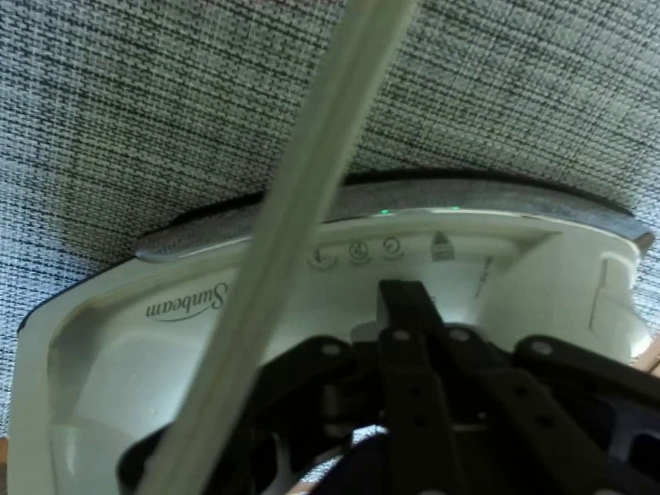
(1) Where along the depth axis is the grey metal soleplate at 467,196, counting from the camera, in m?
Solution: 0.182 m.
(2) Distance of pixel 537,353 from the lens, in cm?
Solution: 12.0 cm.
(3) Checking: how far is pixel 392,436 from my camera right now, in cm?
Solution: 8.5 cm.
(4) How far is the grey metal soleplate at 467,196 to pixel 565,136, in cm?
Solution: 5.3 cm.
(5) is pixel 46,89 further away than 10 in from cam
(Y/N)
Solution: N.
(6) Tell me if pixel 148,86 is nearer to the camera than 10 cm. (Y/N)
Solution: N.
